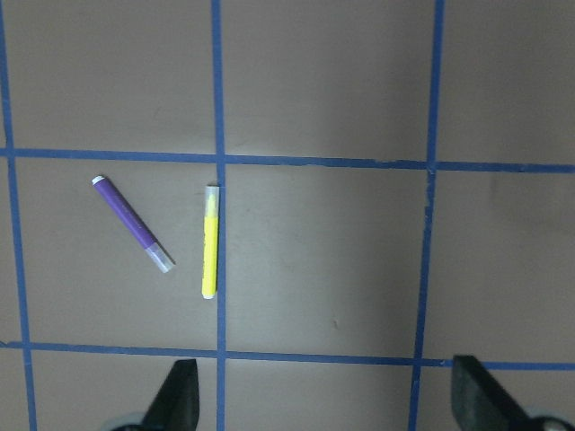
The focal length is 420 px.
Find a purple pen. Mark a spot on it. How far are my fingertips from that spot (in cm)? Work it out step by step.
Where the fingertips would meet: at (322, 366), depth: about 16.0 cm
Purple pen: at (102, 184), depth: about 47.2 cm
Ahead = object depth - fingertip depth = 47.2 - 16.0 = 31.2 cm
Right of the fingertips: about -22.4 cm
Down from the fingertips: about -9.4 cm
Total distance = sqrt(ahead^2 + right^2 + down^2) = sqrt(31.2^2 + (-22.4)^2 + (-9.4)^2) = 39.5 cm
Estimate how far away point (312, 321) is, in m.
0.507
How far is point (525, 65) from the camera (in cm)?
45.5
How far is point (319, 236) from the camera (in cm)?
48.9
